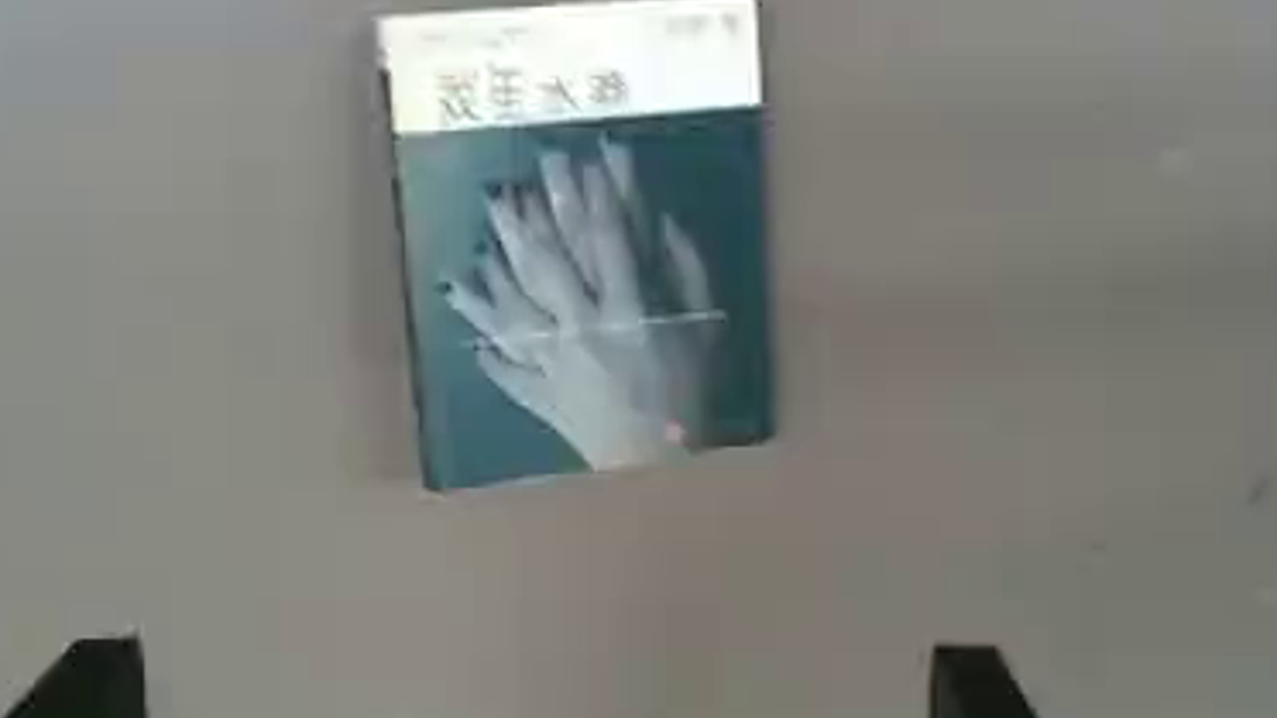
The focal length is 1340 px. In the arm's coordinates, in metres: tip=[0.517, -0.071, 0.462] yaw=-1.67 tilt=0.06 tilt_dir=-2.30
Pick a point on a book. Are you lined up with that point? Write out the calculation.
Book: pixel (578, 142)
Going straight down, the gripper lands at: (568, 187)
Offset right in the image ~ 0.005 m
Offset up in the image ~ 0.021 m
Image right, in the arm's axes = (cos(yaw), sin(yaw)) = (cos(-1.67), sin(-1.67)) = (-0.099, -0.995)
Image up, in the arm's axes = (-sin(yaw), cos(yaw)) = (0.995, -0.099)
Move = offset right * image right + offset up * image up = 0.005 * (-0.099, -0.995) + 0.021 * (0.995, -0.099) = (0.020, -0.007) m
Target = tip + move = (0.517, -0.071) + (0.020, -0.007) = (0.537, -0.078) m
Length of the move = sqrt(0.020**2 + (-0.007)**2) = 0.021 m
Lined up (within 0.02 m)? 0.021 >= 0.02, so no
